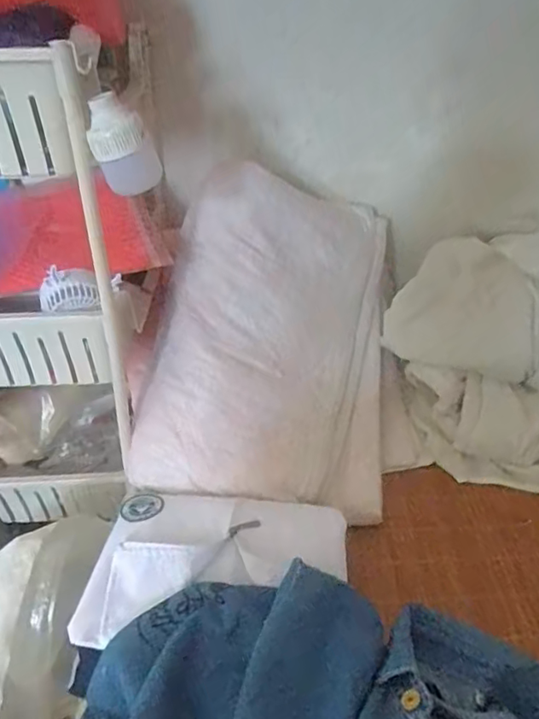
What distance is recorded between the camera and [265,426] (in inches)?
29.40

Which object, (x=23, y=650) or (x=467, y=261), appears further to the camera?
(x=467, y=261)

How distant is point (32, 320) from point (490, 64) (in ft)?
2.688

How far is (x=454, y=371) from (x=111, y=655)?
588 mm

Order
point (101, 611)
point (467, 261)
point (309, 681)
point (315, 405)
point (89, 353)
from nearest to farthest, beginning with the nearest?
point (309, 681), point (101, 611), point (89, 353), point (315, 405), point (467, 261)

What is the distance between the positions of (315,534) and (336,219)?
1.607 ft

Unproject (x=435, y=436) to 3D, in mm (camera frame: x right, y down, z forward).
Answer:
(251, 117, 827)

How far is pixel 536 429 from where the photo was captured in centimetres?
79.4

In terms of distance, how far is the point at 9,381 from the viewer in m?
0.724

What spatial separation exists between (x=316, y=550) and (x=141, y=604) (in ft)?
0.668

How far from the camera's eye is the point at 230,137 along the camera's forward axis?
0.956 meters

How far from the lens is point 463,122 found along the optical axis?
953 mm

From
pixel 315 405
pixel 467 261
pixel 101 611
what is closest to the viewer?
pixel 101 611

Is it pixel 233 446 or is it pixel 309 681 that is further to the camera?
pixel 233 446

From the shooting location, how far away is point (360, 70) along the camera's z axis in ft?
2.958

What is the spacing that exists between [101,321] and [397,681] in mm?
489

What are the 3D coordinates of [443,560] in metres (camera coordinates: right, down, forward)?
(0.223, 0.257, 0.698)

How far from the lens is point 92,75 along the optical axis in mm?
517

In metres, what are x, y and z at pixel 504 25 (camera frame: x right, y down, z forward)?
(0.374, -0.532, 0.869)

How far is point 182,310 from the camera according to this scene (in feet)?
2.545

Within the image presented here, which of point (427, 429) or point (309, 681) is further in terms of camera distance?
point (427, 429)

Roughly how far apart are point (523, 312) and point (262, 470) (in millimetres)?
435

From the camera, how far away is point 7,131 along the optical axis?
568 mm
